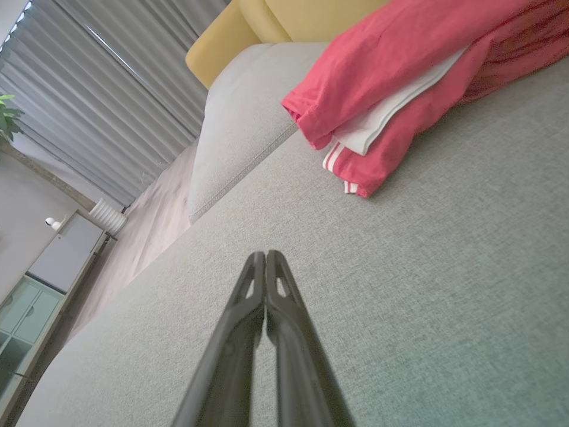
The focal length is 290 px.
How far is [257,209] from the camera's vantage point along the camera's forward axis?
1.073ft

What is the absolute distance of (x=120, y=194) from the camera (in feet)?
12.81

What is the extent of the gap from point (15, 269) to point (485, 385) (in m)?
3.13

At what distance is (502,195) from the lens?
0.548 feet

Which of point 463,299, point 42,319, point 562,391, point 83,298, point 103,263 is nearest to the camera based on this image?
point 562,391

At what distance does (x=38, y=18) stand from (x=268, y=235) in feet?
13.52

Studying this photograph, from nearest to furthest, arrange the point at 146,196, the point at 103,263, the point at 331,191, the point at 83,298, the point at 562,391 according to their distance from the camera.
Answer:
the point at 562,391, the point at 331,191, the point at 83,298, the point at 103,263, the point at 146,196

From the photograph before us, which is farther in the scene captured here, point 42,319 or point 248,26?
point 248,26

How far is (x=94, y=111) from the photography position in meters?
3.37

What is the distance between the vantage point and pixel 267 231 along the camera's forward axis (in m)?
0.28

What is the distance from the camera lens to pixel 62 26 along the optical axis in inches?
115.01

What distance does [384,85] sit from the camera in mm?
212

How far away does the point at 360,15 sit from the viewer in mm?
623

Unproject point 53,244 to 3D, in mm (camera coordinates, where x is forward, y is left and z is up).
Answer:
(2288, 1952, -256)

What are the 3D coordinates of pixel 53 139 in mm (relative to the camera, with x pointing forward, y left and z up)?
(3437, 2860, 922)

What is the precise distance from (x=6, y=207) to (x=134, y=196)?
1.55 m

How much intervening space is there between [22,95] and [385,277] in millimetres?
4486

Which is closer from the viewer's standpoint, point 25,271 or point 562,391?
point 562,391

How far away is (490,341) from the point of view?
130 mm

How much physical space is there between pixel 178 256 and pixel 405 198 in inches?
12.21

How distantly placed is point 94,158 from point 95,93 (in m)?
0.79

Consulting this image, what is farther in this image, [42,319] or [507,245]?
[42,319]

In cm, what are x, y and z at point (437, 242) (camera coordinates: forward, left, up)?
(17.2, -8.7, -1.7)
